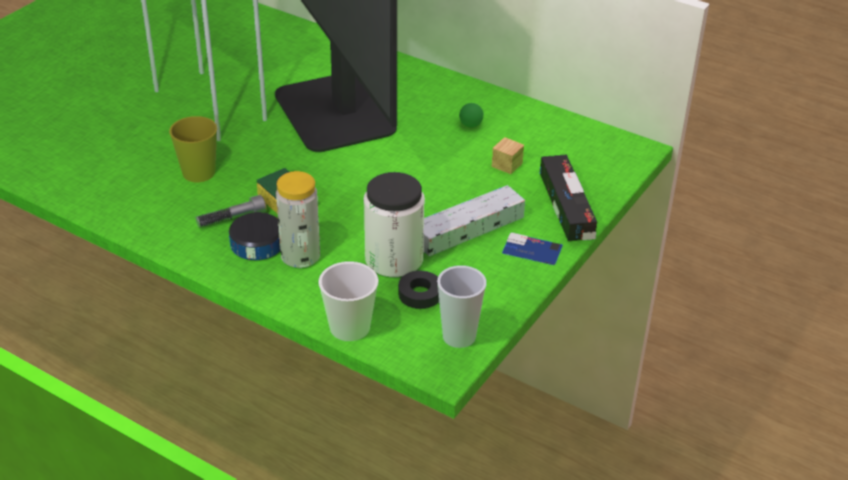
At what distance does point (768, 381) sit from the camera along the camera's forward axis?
2.70 meters

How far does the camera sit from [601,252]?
92.61 inches

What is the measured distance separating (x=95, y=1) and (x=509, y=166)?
1008 millimetres

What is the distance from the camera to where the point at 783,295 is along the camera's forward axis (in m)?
2.93

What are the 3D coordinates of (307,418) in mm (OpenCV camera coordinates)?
(-250, 383, 2596)

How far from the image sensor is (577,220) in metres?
1.90

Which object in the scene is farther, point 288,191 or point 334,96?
point 334,96

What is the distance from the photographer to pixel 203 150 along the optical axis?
1976 mm

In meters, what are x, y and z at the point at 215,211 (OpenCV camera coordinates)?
(-0.332, -0.045, 1.924)

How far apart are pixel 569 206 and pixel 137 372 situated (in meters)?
1.21

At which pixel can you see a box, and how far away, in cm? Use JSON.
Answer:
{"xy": [568, 198], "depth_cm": 194.4}

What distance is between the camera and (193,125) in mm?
2021

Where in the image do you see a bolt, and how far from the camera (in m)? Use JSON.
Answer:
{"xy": [233, 211], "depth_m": 1.927}

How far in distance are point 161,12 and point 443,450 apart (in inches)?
42.31

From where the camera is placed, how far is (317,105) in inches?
86.22

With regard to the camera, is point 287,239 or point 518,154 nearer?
point 287,239

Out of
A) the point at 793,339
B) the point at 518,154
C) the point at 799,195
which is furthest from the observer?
the point at 799,195

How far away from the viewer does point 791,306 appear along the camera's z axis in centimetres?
289.8

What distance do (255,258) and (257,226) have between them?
52 mm
